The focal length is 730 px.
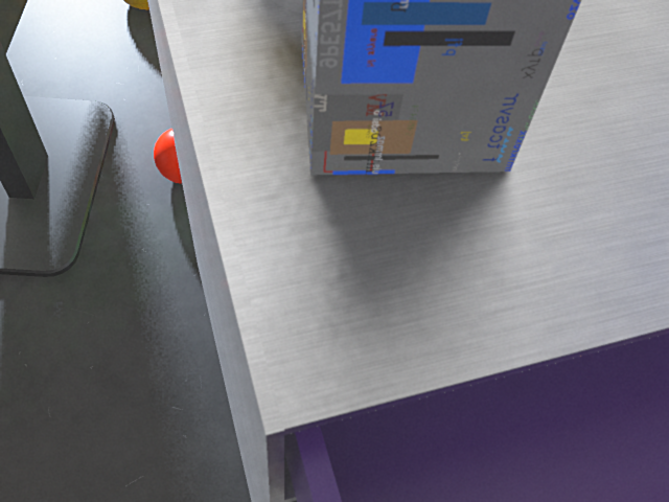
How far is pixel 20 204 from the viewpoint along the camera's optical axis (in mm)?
715

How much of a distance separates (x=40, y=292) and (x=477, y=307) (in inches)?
21.60

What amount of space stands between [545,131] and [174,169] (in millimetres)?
503

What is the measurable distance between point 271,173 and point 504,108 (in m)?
0.08

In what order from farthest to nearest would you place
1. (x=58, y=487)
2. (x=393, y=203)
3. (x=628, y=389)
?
(x=58, y=487)
(x=628, y=389)
(x=393, y=203)

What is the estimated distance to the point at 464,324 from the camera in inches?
8.89

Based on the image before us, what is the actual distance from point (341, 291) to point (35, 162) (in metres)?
0.58

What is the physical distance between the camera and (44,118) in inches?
30.55

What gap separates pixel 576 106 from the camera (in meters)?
0.28

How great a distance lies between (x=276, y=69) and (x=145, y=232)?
470 millimetres

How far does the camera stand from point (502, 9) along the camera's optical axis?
198mm

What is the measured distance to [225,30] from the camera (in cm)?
29.0

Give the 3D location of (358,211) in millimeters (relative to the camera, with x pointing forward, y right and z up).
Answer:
(247, 8, 13)

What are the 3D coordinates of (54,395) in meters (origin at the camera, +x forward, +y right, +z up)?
(0.624, -0.239, -0.124)

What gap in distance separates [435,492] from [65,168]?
0.59m

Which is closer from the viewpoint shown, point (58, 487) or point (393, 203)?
point (393, 203)

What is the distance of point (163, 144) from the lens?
713 millimetres

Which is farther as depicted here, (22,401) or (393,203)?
(22,401)

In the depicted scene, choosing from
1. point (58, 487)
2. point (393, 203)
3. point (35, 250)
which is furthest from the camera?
point (35, 250)

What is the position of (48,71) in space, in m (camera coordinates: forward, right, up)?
(0.827, -0.324, 0.203)

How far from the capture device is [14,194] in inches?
28.11

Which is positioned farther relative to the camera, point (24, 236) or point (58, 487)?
point (24, 236)

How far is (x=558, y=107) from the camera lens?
0.28 meters
